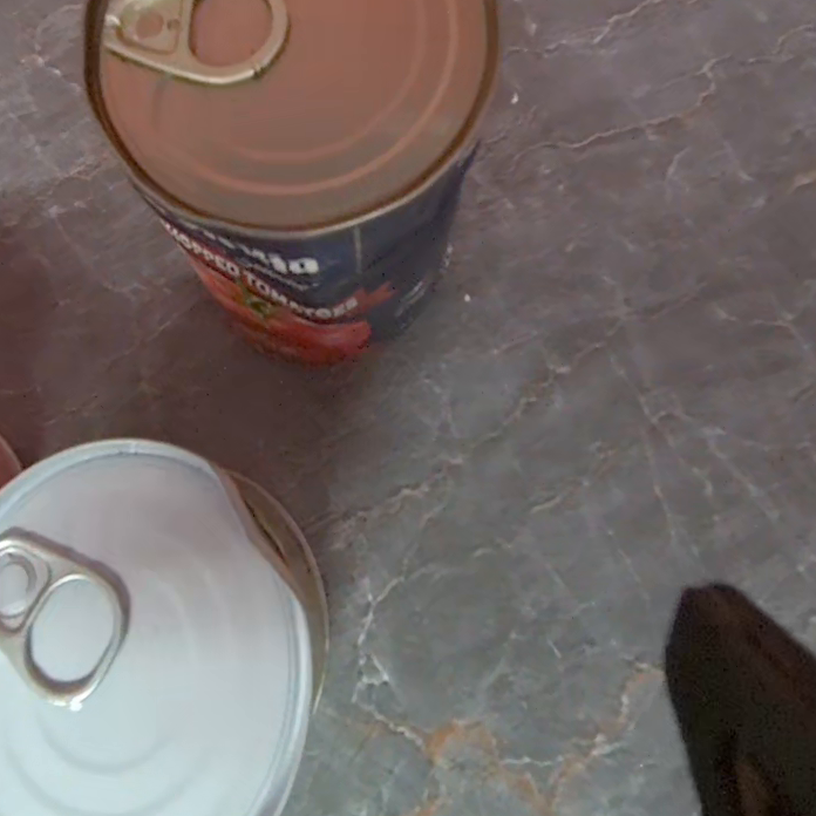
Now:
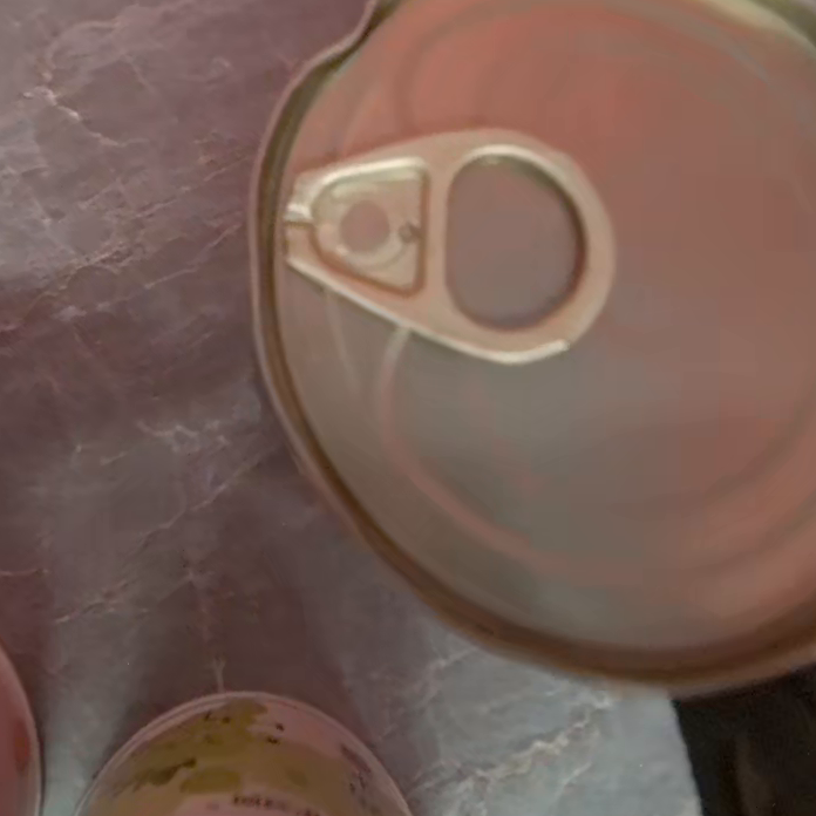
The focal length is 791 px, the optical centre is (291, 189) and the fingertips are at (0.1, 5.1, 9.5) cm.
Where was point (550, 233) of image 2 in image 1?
[255, 17]
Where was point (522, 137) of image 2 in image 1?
out of view
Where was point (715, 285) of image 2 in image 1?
[347, 32]
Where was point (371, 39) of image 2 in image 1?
out of view
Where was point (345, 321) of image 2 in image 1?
[136, 75]
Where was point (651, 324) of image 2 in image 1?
[307, 56]
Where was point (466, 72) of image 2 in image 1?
out of view
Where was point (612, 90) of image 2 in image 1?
out of view
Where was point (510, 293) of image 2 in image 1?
[228, 49]
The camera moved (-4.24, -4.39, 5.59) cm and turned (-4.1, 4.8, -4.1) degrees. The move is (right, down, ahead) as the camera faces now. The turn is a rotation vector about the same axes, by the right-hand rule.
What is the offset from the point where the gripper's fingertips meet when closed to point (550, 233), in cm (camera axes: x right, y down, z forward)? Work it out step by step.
Same point in image 1: (255, 17)
Lens distortion: small
Without the rotation = (255, 17) rotated by (4.1, -4.8, 4.1) degrees = (202, -49)
Parallax in x = 202 - 550 = -348 px
Pixels from centre = 202 - 291 = -89 px
Depth = (focal length × move right - pixels from centre × move ahead) / parallax = (791 × (-4.24) - (-89) × 5.59) / (-348) = (-3353.84 - (-497.51)) / (-348) = -2856.33 / (-348) = 8.2 cm
Right of the camera = (x - centre x) × depth / focal length = (550 - 291) × 8.2 / 791 = 2.7 cm
Down from the camera = (y - centre y) × depth / focal length = (233 - 189) × 8.2 / 791 = 0.5 cm
From the fingertips = (right, down, depth) - fingertips = (2.7, 0.5, 8.2) - (0.1, 5.1, 9.5) = (2.6, -4.6, -1.3) cm
Between the fingers? no
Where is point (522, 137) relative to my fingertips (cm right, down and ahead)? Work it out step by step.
Same point in image 1: out of view, so can't triangulate
Depth by eye ≈ 8.3 cm
Right of the camera = (x - centre x) × depth / focal length = (522 - 291) × 8.3 / 791 = 2.4 cm
Down from the camera = (y - centre y) × depth / focal length = (137 - 189) × 8.3 / 791 = -0.5 cm
From the fingertips = (right, down, depth) - fingertips = (2.4, -0.5, 8.3) - (0.1, 5.1, 9.5) = (2.3, -5.6, -1.2) cm
Between the fingers? no
